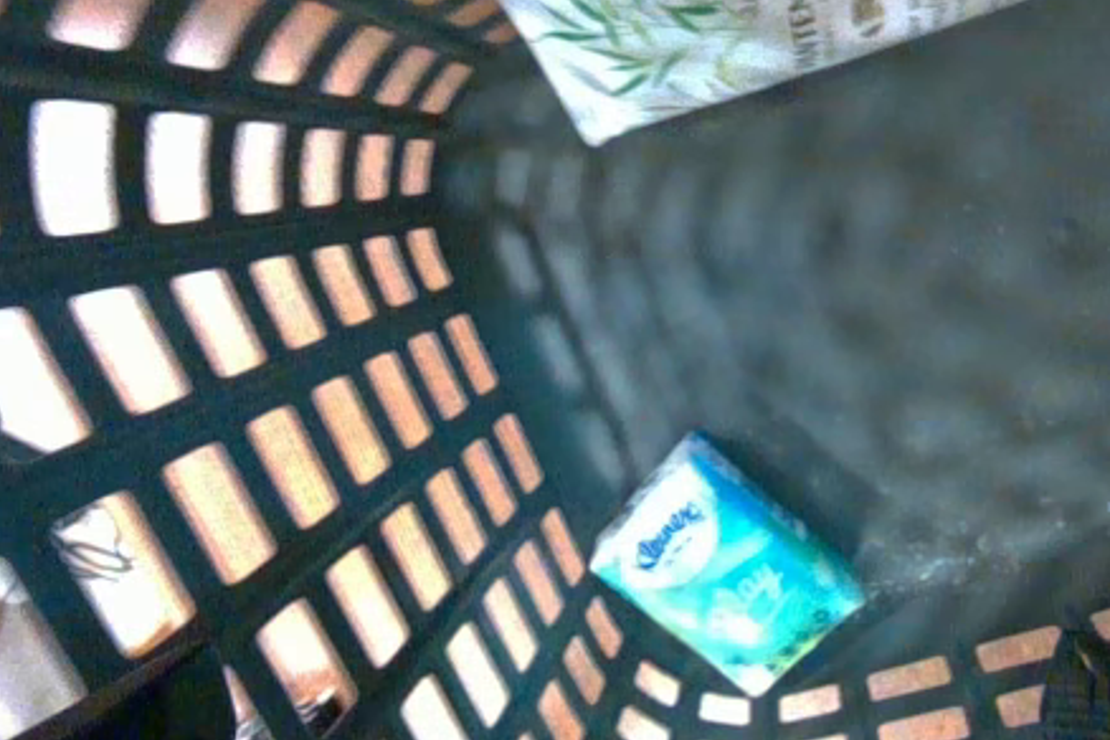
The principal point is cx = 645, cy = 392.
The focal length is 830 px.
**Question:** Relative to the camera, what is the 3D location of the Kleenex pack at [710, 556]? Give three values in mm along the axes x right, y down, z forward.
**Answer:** (21, 51, 257)

